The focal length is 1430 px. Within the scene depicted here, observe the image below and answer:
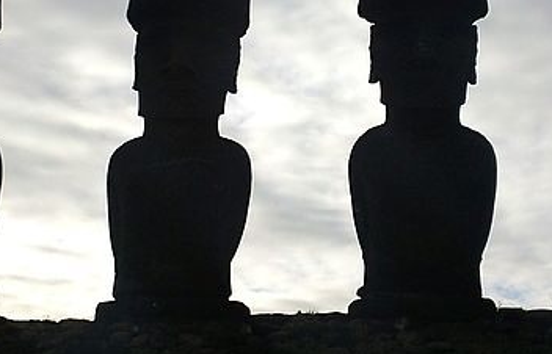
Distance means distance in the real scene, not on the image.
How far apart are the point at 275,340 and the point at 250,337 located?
188mm

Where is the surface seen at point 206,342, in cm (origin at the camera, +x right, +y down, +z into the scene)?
(-49, 117, 1011)

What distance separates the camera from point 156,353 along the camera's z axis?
9960 millimetres

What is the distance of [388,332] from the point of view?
10.2 m

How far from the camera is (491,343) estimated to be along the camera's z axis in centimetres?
1004

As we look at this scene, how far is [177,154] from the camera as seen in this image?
1074cm

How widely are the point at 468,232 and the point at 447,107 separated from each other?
978mm

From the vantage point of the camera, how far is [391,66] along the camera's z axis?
426 inches

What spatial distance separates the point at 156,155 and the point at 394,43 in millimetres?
1998

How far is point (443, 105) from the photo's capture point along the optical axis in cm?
1073

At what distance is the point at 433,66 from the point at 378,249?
4.71ft

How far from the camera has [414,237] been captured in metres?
10.5

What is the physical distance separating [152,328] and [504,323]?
255 centimetres

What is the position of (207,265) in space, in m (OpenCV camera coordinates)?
(-0.51, 0.66, 10.62)

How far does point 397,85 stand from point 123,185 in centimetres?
220

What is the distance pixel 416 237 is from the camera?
10493 millimetres

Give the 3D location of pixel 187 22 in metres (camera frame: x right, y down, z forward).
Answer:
(-0.68, -1.18, 10.91)

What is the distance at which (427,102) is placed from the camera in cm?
1071
